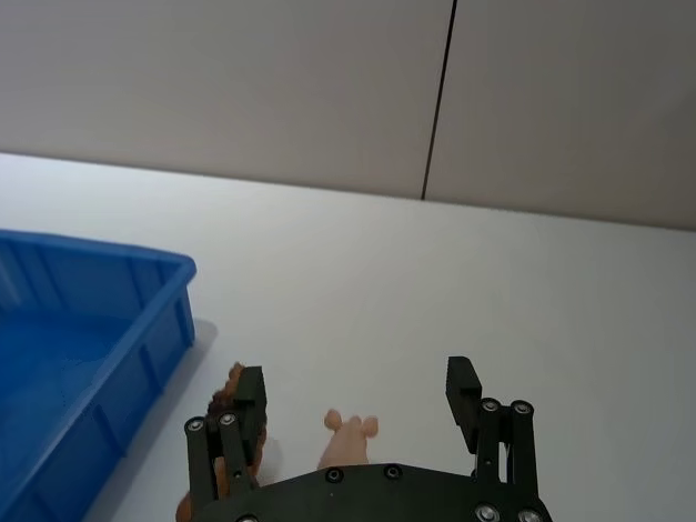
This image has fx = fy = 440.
Of pixel (66, 134) and pixel (481, 353), which lies nearer to the camera? Tell me briefly. Answer: Pixel (481, 353) is nearer the lens.
Estimate how far pixel (481, 353) lies from pixel (66, 134) in the physical scene. (Unit: m) Roughly is fine. Tell me briefly. Answer: I get 0.59 metres.
How far is pixel (541, 479) from where the picture was taken, in m? Roughly is fine. Tell me briefly. Answer: 0.27 metres, roughly.
Need the closer of pixel (313, 332) and pixel (619, 469) to the camera. Tell me briefly. Answer: Pixel (619, 469) is the nearer one.
How far away from the viewer does pixel (76, 251) sit, in m? Roughly is fine. Tell me briefly. Answer: Estimated at 0.32 metres.
From the camera, how far is pixel (409, 34), in m? Roughly is fine. Tell me briefly. Answer: Around 0.46 metres.
What's the straight distance from pixel (541, 479) over to pixel (313, 332), in m? Roughly is fine. Tell me briefly. Answer: I'd say 0.19 metres.
